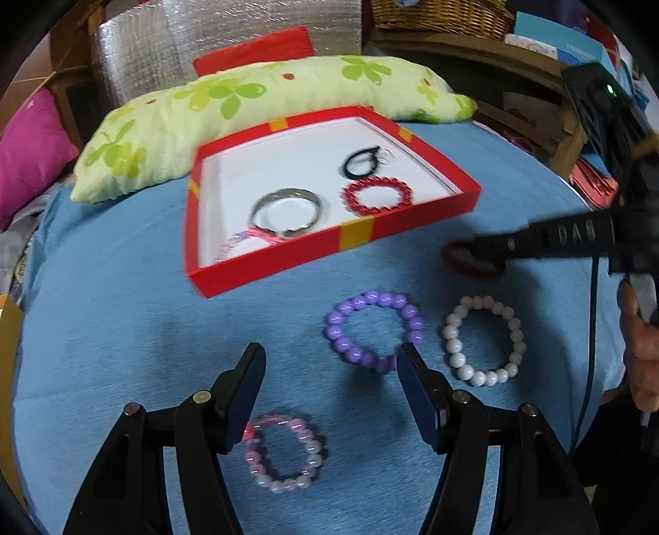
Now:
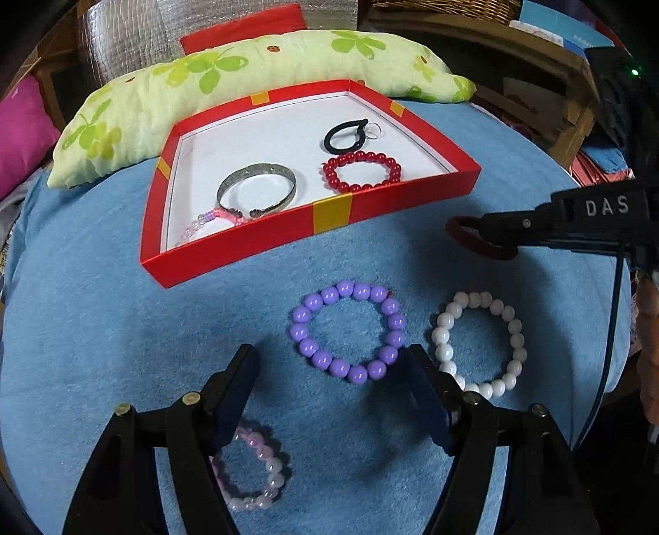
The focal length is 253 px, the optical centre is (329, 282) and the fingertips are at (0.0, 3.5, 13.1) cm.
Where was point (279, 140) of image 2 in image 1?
[300, 165]
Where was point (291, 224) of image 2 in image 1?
[320, 243]
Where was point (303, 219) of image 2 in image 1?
[330, 239]
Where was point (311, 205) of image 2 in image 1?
[338, 227]
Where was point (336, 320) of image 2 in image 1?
[364, 322]
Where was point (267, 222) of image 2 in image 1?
[300, 241]
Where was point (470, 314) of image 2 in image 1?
[475, 314]
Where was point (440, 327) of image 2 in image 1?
[450, 325]
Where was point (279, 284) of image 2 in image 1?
[314, 294]
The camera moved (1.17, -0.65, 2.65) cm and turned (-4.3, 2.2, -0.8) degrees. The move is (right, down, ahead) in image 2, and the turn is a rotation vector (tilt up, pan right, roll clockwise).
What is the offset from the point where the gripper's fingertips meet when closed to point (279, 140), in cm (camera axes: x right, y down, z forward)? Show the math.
In image 1: (300, 165)
Lens distortion: too large to triangulate
Depth ~ 23.3 cm
Right of the camera ~ -5.2 cm
Down from the camera ~ -15.0 cm
Offset = (right, down, depth) - fingertips = (-5.2, -15.0, 23.3) - (0.0, 3.5, 13.1) = (-5.2, -18.5, 10.2) cm
Would the fingertips close on that exact spot? no
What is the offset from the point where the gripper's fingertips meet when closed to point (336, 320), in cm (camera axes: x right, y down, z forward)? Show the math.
In image 1: (364, 322)
Lens distortion: small
Corrected for the turn = (364, 322) rotated by (4.3, -2.2, 0.8) degrees = (353, 303)
Parallax in x = 353 - 336 = 17 px
Pixels from centre = 353 - 329 = 24 px
Depth = (focal length * move right - pixels from centre * move ahead) / parallax = (253 * 1.17 - 24 * 2.65) / 17 = (296.01 - 63.6) / 17 = 232.41 / 17 = 13.7 cm
Right of the camera = (x - centre x) * depth / focal length = (336 - 329) * 13.7 / 253 = 0.4 cm
Down from the camera = (y - centre y) * depth / focal length = (320 - 282) * 13.7 / 253 = 2.1 cm
Offset = (right, down, depth) - fingertips = (0.4, 2.1, 13.7) - (0.0, 3.5, 13.1) = (0.4, -1.4, 0.6) cm
Would the fingertips close on that exact spot? maybe
